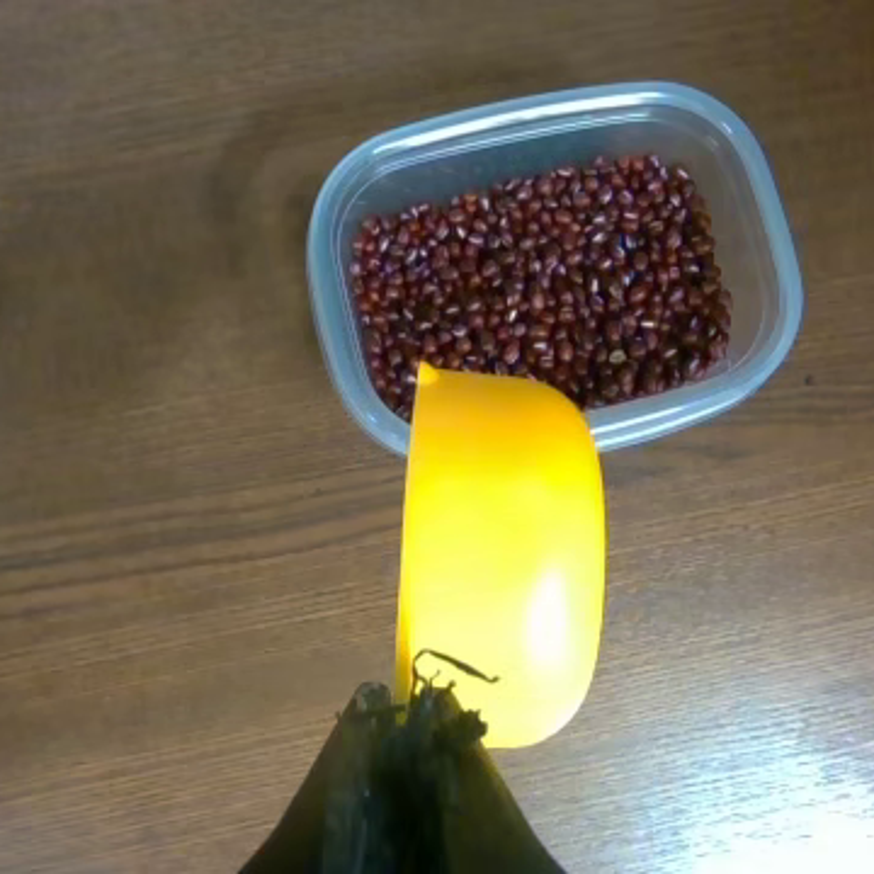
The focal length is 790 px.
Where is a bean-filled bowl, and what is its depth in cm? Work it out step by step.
Location: (552, 241)
Endpoints: (317, 323), (786, 230)
Apparent size = sqrt((786 - 317)**2 + (323 - 230)**2) = 478 px
True size ~ 16.2 cm
Depth = focal length * true size / apparent size = 790 * 16.2 / 478 = 26.8 cm
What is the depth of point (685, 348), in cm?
28.9
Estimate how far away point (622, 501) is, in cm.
32.7
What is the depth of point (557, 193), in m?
0.297
